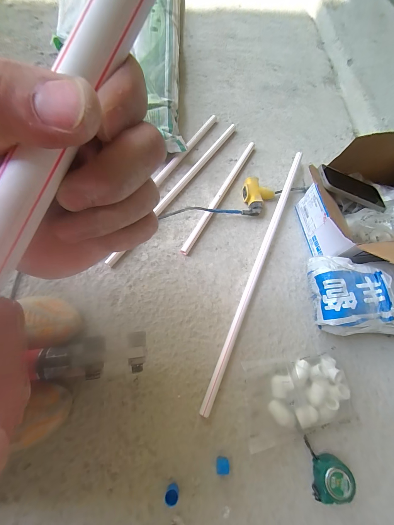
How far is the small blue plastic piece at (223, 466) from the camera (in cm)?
41.2
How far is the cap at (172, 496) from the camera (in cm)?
39.1
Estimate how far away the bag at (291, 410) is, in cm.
45.4
